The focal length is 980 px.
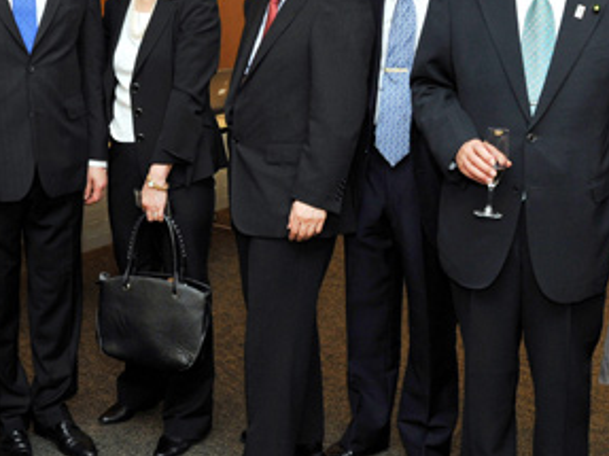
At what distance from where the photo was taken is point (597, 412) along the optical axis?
4001 millimetres

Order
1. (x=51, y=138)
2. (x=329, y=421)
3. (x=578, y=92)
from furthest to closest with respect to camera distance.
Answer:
(x=329, y=421) > (x=51, y=138) > (x=578, y=92)

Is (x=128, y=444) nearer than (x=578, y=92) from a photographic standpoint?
No

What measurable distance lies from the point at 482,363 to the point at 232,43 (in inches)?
288

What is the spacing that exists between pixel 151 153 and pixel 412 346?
107 centimetres

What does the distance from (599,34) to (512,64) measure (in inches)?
8.7

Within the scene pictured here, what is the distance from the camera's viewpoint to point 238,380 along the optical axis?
4083 mm

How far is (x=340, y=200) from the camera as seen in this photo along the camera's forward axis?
2.88m

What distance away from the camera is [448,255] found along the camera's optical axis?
2.78m

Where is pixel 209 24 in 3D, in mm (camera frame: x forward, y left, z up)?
(3171, 313, 671)

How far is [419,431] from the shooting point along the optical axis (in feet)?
11.0

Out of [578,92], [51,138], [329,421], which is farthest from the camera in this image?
[329,421]

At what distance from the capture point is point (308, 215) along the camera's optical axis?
2.83m

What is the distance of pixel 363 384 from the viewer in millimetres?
3407

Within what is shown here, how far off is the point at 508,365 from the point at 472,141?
2.24 feet

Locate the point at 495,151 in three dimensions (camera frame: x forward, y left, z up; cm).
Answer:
(252, -48, 20)

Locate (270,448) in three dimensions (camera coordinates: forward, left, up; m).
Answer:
(3.07, 0.11, -0.67)

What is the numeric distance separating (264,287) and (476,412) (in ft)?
2.30

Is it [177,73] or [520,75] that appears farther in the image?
[177,73]

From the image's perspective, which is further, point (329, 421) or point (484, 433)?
point (329, 421)

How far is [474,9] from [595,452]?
5.86ft

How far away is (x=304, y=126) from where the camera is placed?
285 cm

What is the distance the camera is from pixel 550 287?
2659mm
